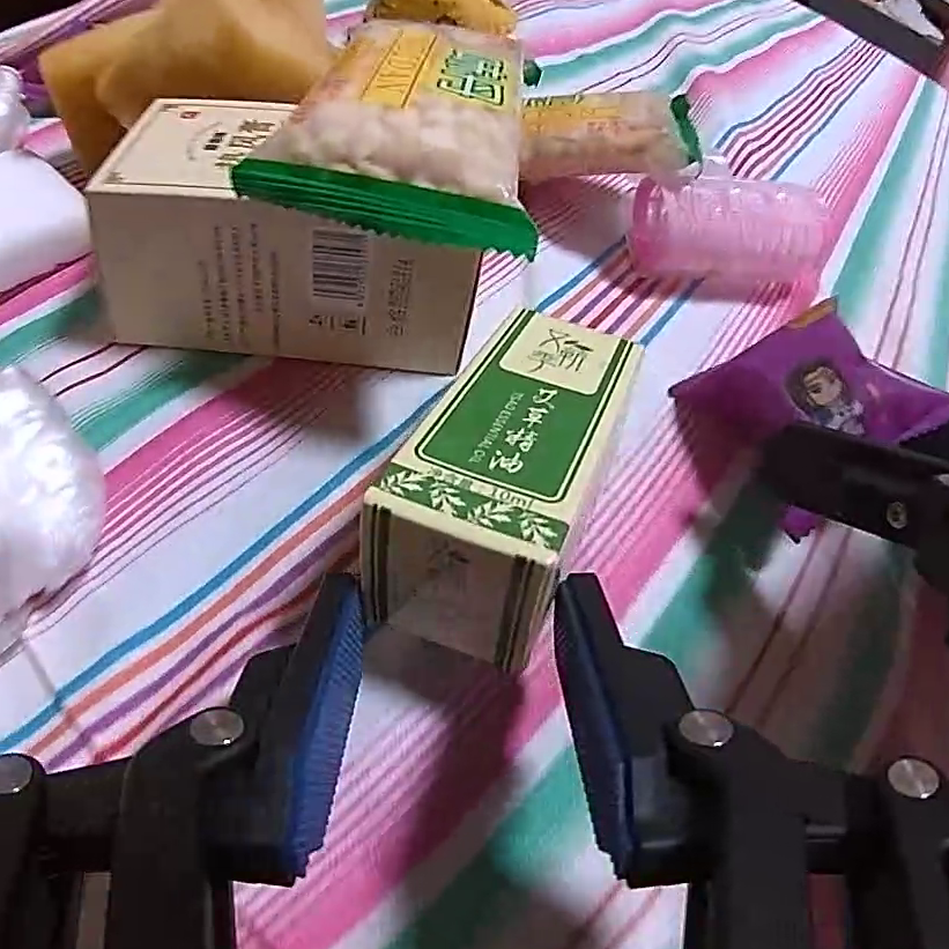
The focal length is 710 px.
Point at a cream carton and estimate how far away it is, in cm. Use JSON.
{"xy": [471, 521], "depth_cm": 10.6}
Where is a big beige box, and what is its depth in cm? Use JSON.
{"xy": [200, 266], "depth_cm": 16.1}
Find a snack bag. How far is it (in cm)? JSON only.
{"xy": [406, 135], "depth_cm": 13.5}
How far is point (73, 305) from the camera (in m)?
0.186
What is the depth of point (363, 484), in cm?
16.0
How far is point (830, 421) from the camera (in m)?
0.154
